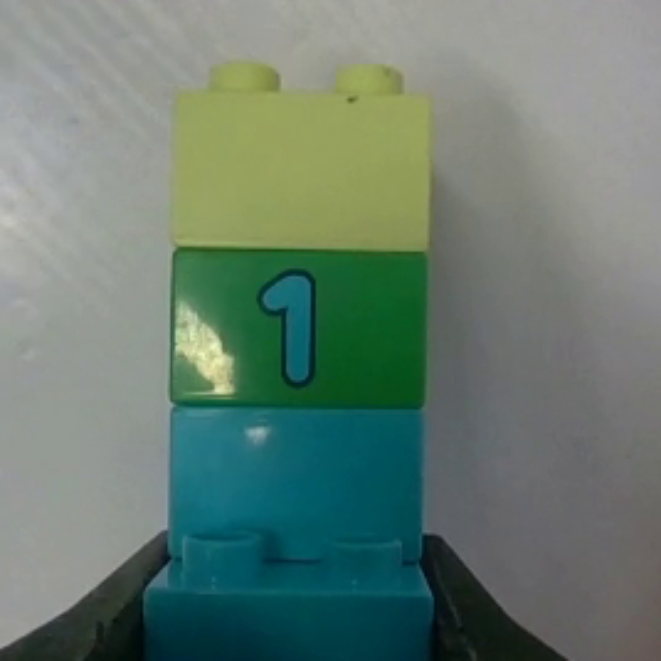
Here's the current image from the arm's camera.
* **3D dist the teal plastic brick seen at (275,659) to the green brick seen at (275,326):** 1.5 in
